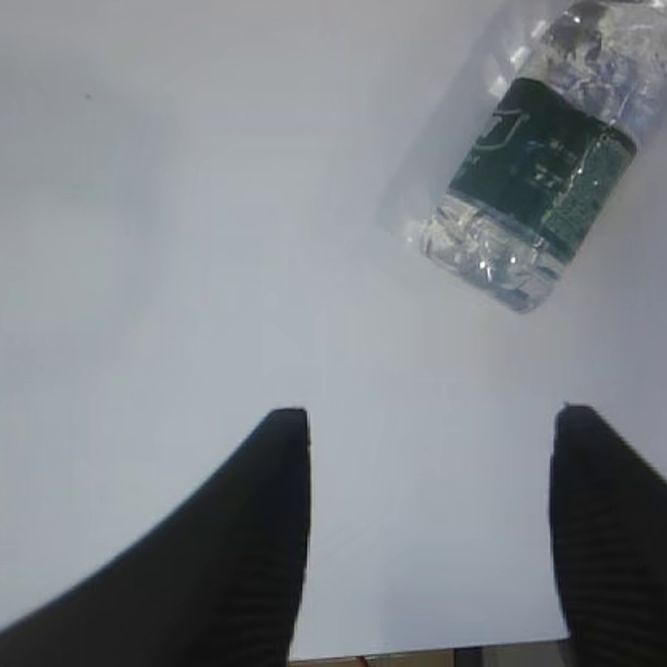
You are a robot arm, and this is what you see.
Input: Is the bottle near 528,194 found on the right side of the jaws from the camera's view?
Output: Yes.
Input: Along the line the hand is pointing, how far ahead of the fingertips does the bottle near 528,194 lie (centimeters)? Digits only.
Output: 19.1
